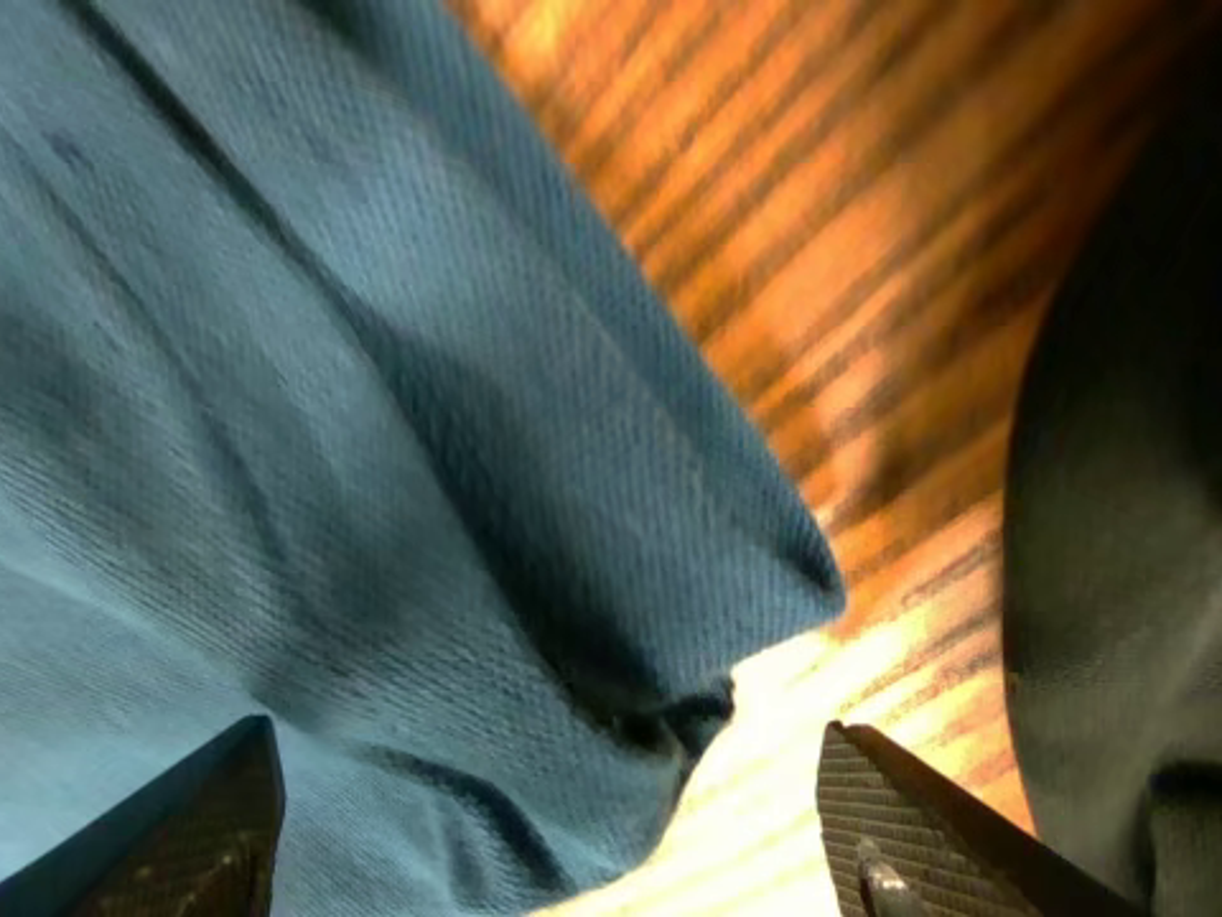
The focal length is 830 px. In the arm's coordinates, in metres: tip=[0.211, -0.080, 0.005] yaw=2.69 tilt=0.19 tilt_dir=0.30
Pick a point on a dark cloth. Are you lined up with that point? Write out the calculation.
Dark cloth: at (1200, 801)
Spot straight below the gripper: (565, 759)
Gap right in the image ≈ 0.076 m
Gap up in the image ≈ -0.008 m
Image right, in the arm's axes = (cos(yaw), sin(yaw)) = (cos(2.69), sin(2.69)) = (-0.900, 0.436)
Image up, in the arm's axes = (-sin(yaw), cos(yaw)) = (-0.436, -0.900)
Move = gap right · image right + gap up · image up = 0.076 · (-0.900, 0.436) + (-0.008) · (-0.436, -0.900) = (-0.065, 0.040) m
Goal = tip + move = (0.211, -0.080) + (-0.065, 0.040) = (0.146, -0.040) m
Distance to move = √((-0.065)² + 0.040²) = 0.076 m
Lined up (within 0.02 m)? 0.076 ≥ 0.02, so no
